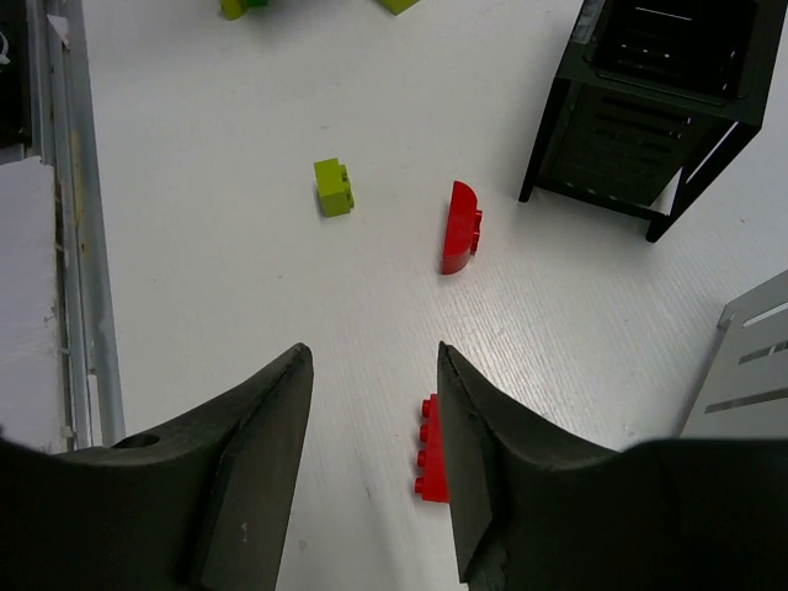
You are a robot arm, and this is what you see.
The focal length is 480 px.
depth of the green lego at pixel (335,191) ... 36 cm
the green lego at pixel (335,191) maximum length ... 4 cm
